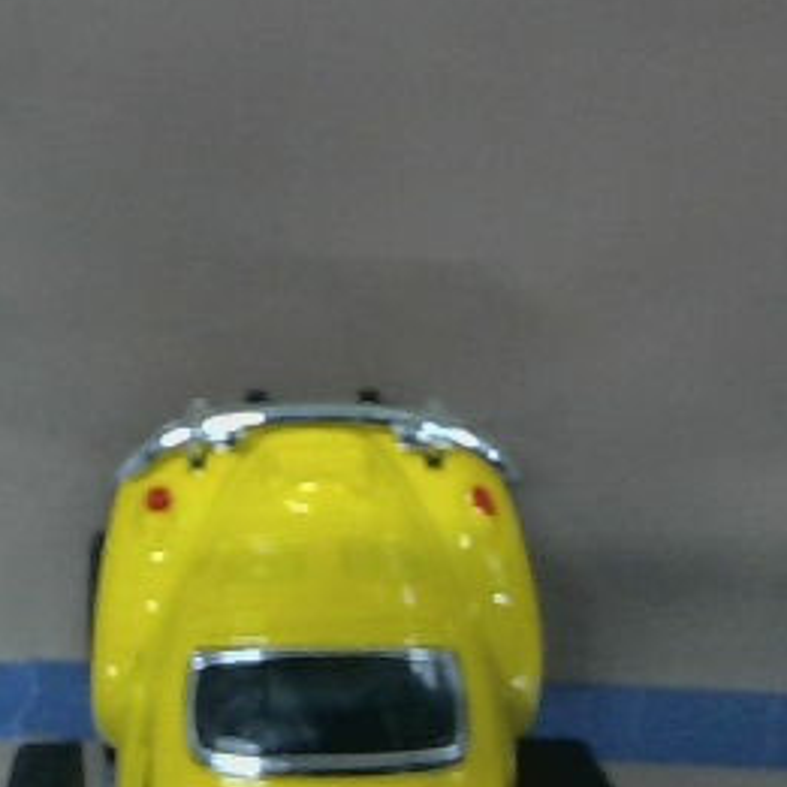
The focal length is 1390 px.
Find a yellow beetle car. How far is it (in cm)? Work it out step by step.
Position in the image: (318, 628)
Opposite edges: (97, 720), (532, 720)
Apparent size = 532 − 97 = 435 px
Real size ≈ 4.3 cm
Depth = focal length × real size / apparent size = 1390 × 4.3 / 435 = 13.7 cm
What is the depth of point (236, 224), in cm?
15.3
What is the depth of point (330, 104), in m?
0.15
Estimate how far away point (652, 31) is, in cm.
14.7
